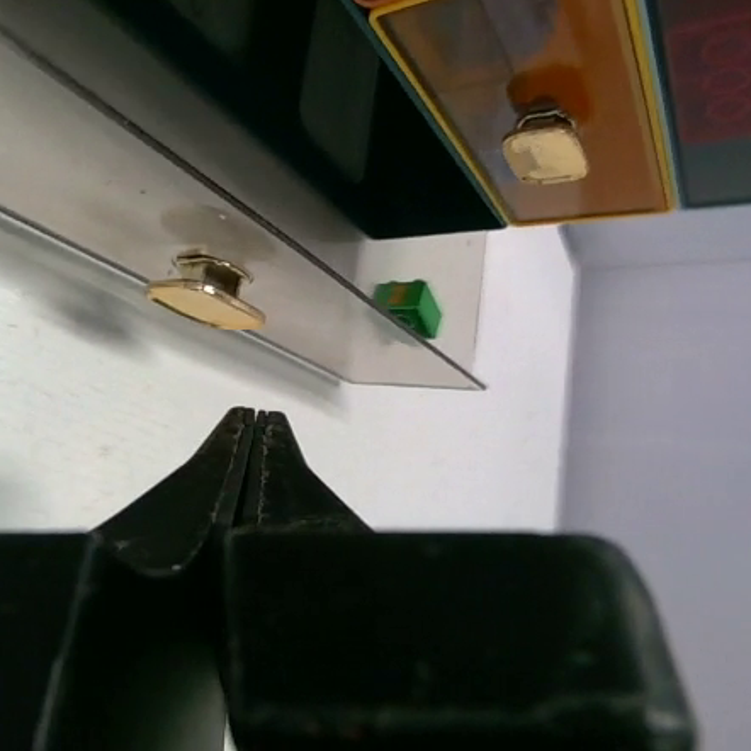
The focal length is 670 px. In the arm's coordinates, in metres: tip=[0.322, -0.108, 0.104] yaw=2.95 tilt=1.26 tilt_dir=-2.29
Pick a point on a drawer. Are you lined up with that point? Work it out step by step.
Drawer: pixel (524, 55)
Where the gripper would land if it went straight down: (4, 419)
Offset right in the picture ~ 0.095 m
Offset up in the picture ~ 0.119 m
Picture right, in the arm's axes = (cos(yaw), sin(yaw)) = (cos(2.95), sin(2.95)) = (-0.982, 0.190)
Picture up, in the arm's axes = (-sin(yaw), cos(yaw)) = (-0.190, -0.982)
Move = offset right * picture right + offset up * picture up = 0.095 * (-0.982, 0.190) + 0.119 * (-0.190, -0.982) = (-0.116, -0.099) m
Target = tip + move = (0.322, -0.108) + (-0.116, -0.099) = (0.206, -0.207) m
Distance to move = sqrt((-0.116)**2 + (-0.099)**2) = 0.153 m
Lined up (within 0.02 m)? 0.153 >= 0.02, so no
